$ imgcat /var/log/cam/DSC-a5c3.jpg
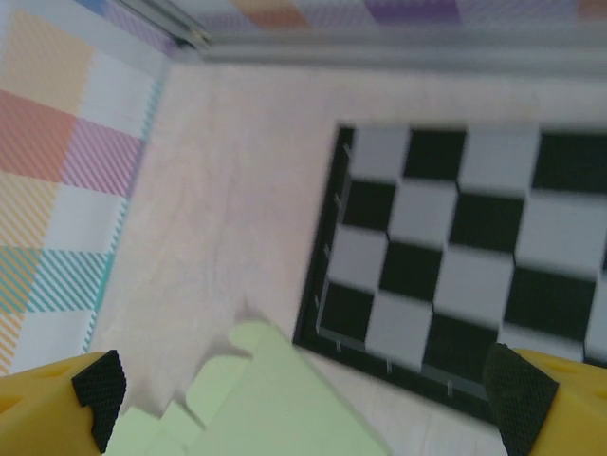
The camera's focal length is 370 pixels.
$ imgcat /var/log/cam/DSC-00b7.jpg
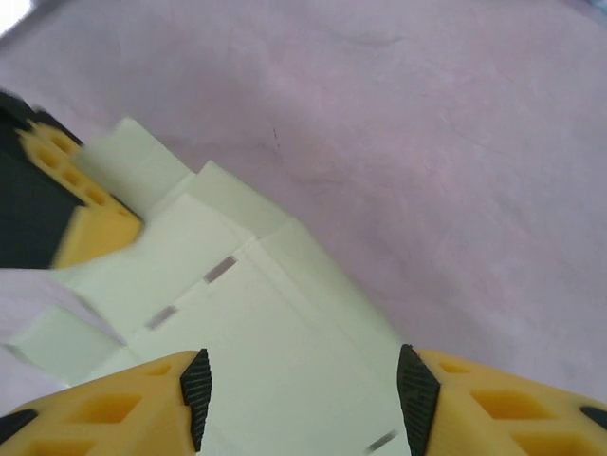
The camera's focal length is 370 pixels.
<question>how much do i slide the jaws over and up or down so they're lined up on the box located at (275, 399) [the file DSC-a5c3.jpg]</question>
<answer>Adjust 1.0 inches left and 8.7 inches down.</answer>
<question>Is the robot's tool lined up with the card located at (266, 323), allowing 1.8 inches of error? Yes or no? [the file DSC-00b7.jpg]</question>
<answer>no</answer>
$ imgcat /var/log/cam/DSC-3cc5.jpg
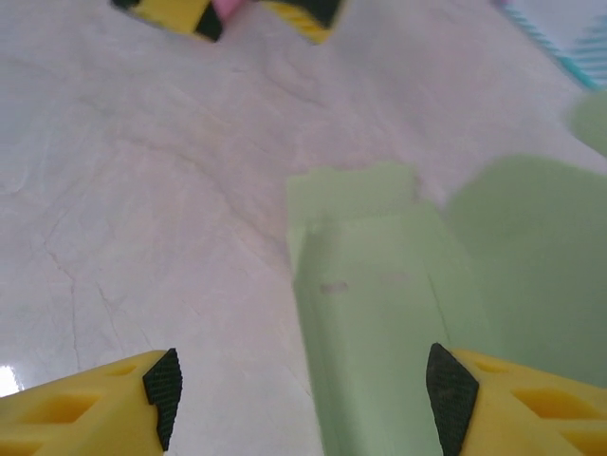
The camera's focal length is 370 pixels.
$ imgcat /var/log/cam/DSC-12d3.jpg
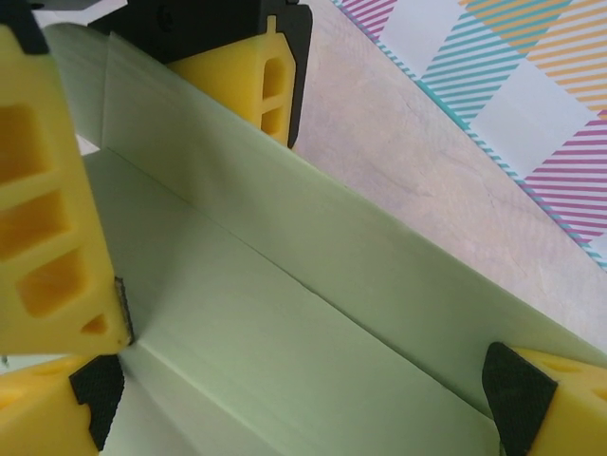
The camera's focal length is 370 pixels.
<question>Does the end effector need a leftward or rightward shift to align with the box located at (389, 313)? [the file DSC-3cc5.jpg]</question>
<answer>I'm going with right.</answer>
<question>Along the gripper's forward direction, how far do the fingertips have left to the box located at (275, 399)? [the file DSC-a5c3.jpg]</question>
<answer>Approx. 6.7 inches.</answer>
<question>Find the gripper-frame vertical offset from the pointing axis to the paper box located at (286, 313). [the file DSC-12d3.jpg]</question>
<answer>Jog 0.4 inches up.</answer>
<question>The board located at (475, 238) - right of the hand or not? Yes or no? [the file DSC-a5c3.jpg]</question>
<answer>yes</answer>
